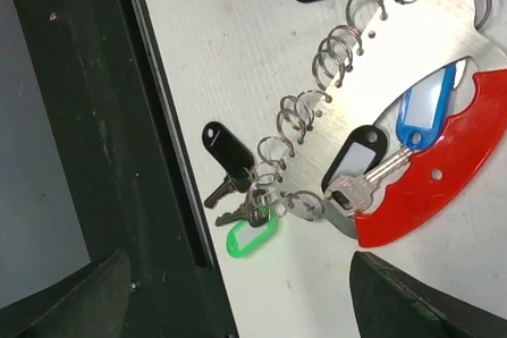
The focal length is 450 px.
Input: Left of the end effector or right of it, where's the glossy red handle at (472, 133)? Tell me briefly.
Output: Easy: right.
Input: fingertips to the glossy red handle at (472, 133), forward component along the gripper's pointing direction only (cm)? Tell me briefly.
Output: Around 7.9cm to go.
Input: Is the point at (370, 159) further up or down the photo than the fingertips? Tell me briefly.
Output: The point at (370, 159) is further up in the photo.
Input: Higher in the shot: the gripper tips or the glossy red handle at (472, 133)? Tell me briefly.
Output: The glossy red handle at (472, 133) is higher in the shot.
